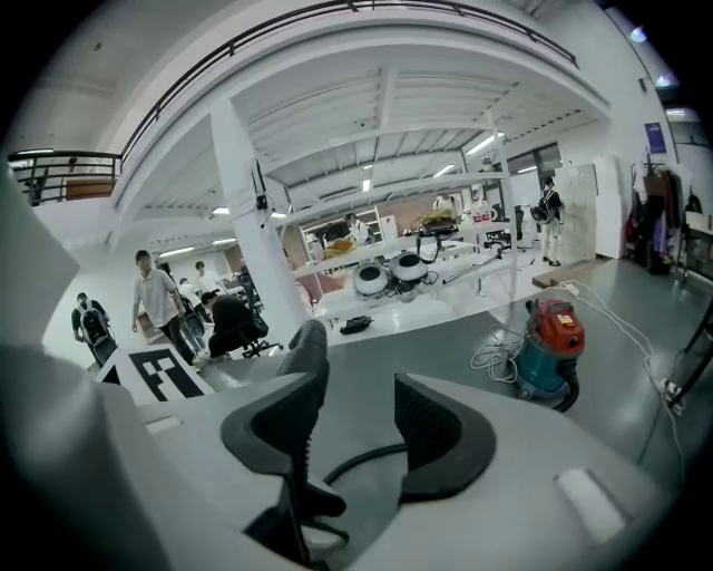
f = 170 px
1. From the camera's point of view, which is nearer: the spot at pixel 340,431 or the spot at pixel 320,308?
The spot at pixel 340,431
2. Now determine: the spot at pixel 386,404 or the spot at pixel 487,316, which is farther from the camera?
The spot at pixel 487,316
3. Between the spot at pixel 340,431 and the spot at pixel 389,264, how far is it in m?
1.31 m
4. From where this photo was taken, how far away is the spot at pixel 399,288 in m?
1.34 m
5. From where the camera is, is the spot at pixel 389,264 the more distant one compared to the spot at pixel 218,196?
No
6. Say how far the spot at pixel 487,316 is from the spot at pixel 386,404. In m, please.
1.12 m
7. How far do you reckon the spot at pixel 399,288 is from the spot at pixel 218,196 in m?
4.06 m
